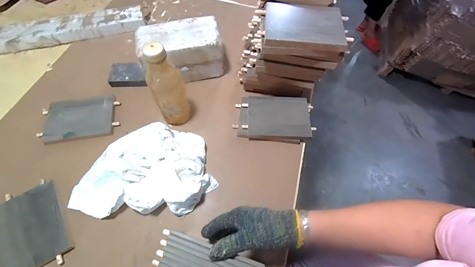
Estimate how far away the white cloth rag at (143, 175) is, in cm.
46.9
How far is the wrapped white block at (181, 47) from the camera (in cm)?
57.8
